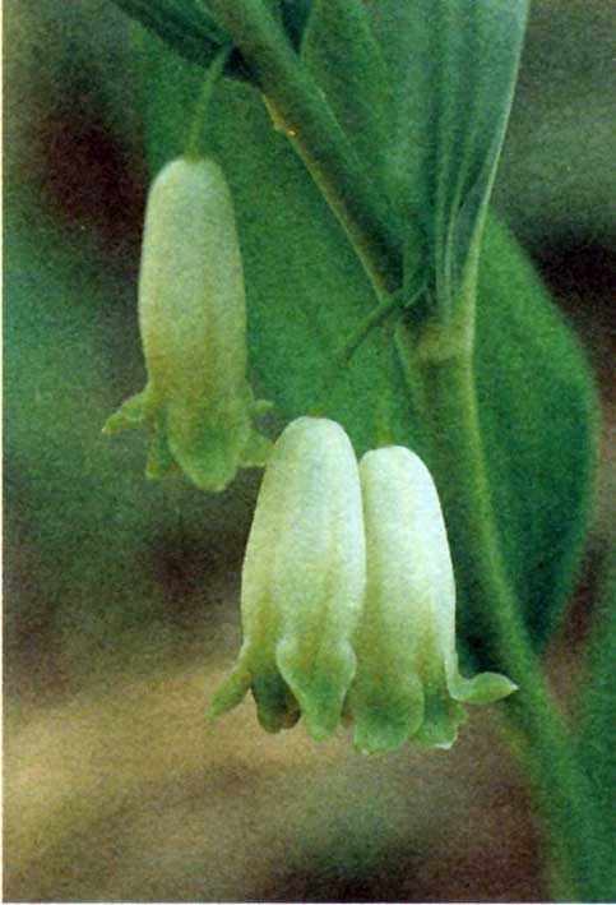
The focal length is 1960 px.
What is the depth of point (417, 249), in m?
0.12
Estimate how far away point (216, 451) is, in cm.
11.8
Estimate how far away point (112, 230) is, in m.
0.15
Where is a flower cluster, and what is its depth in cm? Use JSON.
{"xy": [351, 599], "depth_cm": 11.4}
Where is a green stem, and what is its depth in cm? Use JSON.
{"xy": [204, 104], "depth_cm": 11.6}
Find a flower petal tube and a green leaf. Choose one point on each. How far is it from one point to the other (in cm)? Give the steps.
Flower petal tube: at (194, 332), depth ~ 11.6 cm
Green leaf: at (371, 384), depth ~ 14.0 cm
Offset in the image plane ~ 1.1 cm
Depth offset = 14.0 - 11.6 = 2.4 cm
Total distance = sqrt(offset in the image plane**2 + depth offset**2) = sqrt(1.1**2 + 2.4**2) = 2.6 cm
